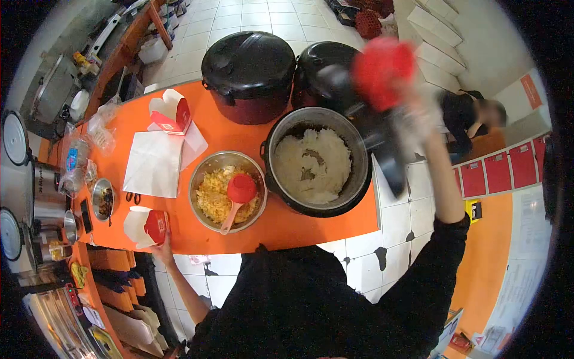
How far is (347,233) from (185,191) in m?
0.572

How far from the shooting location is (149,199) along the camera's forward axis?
0.539 metres

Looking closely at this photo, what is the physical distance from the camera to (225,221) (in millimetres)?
502

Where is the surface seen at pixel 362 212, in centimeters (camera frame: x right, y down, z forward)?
(29.6, 11.8, 58.1)

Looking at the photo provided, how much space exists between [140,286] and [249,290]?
1403 mm

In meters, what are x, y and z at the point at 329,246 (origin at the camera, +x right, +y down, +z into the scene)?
(0.432, 0.562, 1.399)

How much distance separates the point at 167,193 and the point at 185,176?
0.092 meters

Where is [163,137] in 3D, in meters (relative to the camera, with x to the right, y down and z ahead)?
(-0.419, -0.151, 0.577)

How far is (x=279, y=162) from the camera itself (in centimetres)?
48.0

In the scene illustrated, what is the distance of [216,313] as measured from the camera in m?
0.255

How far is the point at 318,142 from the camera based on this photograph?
0.514 meters

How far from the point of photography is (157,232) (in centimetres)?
43.6

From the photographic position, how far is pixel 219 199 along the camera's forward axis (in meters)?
0.532

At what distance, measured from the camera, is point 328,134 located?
51.0 cm

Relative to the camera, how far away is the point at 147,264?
115.9cm
